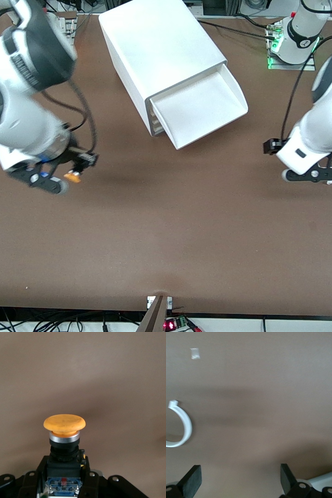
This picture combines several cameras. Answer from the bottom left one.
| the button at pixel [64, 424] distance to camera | 123 millimetres. |
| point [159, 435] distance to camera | 504 millimetres. |
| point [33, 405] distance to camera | 474 millimetres. |
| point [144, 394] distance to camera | 461 millimetres. |
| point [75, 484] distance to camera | 136 millimetres. |
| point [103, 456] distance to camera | 532 millimetres. |
